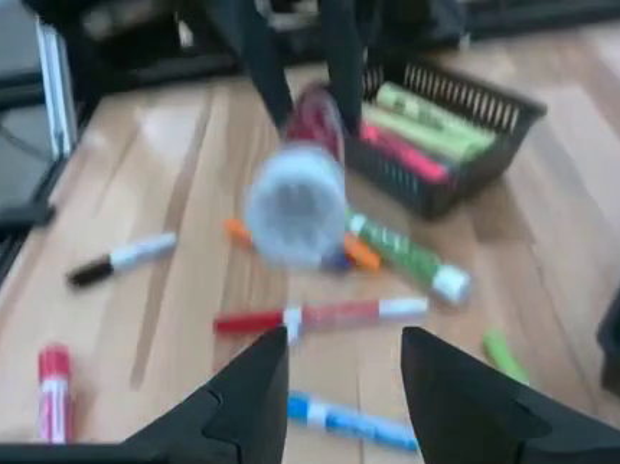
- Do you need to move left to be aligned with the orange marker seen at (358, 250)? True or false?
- False
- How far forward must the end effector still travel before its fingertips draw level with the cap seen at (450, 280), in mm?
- 165 mm
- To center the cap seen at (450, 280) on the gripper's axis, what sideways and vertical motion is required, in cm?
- Right 7.9 cm / down 5.3 cm
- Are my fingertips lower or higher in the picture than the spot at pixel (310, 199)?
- Lower
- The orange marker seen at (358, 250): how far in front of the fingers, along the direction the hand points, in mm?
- 206 mm
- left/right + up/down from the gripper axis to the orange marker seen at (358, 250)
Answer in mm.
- Right 28 mm / down 48 mm
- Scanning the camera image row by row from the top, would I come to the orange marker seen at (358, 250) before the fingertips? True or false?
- True
